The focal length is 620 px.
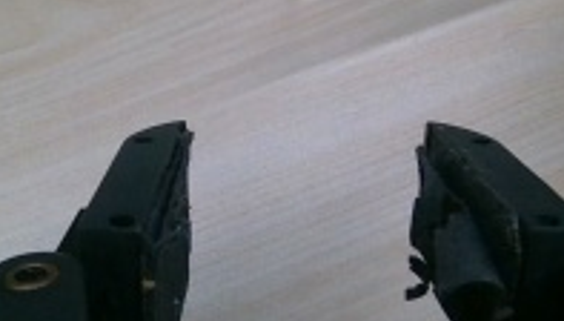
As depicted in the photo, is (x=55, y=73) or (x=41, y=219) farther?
(x=55, y=73)

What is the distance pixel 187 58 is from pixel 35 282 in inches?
4.97

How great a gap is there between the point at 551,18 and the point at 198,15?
0.117 m

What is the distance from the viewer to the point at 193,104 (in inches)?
7.05

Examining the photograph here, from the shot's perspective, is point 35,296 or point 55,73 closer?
point 35,296

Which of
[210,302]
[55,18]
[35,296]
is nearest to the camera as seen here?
[35,296]

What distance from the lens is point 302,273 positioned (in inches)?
6.13

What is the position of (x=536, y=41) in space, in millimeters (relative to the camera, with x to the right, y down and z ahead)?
(82, -39, 203)

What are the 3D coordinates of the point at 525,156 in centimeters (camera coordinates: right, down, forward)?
(6.9, -0.1, 18.0)

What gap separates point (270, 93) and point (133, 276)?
0.115 meters

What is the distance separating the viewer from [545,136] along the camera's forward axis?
18.4 cm

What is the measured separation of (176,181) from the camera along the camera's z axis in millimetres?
93

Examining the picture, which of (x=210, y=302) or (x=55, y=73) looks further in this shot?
(x=55, y=73)

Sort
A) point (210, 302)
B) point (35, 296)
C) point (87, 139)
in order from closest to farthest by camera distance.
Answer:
point (35, 296) < point (210, 302) < point (87, 139)

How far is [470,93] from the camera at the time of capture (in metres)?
0.190

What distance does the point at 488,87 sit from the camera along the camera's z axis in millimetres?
192

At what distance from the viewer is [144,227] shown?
76 millimetres

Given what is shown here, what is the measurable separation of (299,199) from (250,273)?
0.025 meters

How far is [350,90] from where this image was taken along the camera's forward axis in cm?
18.7

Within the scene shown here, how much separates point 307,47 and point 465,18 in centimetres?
5.5

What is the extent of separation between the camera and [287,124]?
0.585 ft

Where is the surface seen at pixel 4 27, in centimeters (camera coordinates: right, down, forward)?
(-8.6, -4.1, 18.8)

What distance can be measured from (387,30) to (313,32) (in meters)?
0.024
